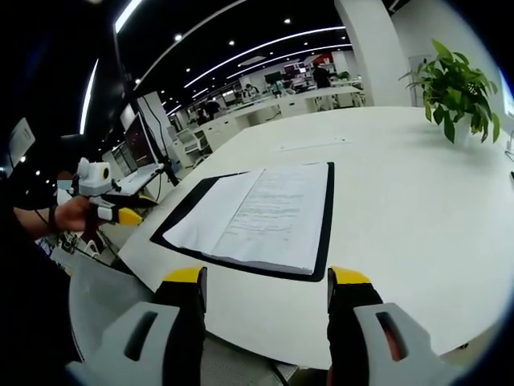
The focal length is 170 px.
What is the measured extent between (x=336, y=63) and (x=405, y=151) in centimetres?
728.7

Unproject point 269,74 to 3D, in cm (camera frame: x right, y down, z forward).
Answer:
(20.9, -411.1, 463.2)

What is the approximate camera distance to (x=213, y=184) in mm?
562

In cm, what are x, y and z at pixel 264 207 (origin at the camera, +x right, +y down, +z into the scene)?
(0.3, 2.1, 35.7)

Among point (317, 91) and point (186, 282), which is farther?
point (317, 91)

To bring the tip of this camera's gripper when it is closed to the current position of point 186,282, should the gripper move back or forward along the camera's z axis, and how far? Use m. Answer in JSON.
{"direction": "back", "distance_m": 0.047}

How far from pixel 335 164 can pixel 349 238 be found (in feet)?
0.784

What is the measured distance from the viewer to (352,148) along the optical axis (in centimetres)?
44.9

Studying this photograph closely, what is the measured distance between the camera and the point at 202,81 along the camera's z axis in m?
4.670

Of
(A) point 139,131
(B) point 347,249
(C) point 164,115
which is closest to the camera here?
(B) point 347,249

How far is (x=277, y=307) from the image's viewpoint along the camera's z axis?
18.8cm

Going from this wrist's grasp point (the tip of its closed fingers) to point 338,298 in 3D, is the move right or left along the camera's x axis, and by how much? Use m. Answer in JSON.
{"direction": "right", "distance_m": 0.035}

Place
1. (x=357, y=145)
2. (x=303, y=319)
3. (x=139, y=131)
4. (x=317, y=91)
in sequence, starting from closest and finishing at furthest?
(x=303, y=319) < (x=357, y=145) < (x=139, y=131) < (x=317, y=91)

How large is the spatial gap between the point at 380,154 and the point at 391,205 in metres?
0.208

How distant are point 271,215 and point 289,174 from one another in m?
0.152

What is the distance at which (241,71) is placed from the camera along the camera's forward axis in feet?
16.096

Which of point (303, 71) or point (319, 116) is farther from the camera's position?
point (303, 71)

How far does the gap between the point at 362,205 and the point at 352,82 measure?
5.278m

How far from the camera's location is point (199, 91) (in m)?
4.917

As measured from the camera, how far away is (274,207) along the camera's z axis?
0.341m

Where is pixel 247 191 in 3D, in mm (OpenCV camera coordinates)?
(-40, -16, 436)

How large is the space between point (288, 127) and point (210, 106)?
4630 mm

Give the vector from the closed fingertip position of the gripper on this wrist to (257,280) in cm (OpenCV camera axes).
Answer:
(-1.3, 6.3, 10.6)

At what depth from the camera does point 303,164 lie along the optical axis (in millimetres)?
468

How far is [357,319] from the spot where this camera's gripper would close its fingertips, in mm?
85

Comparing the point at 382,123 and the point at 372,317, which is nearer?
the point at 372,317

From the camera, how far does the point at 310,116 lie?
92.7cm
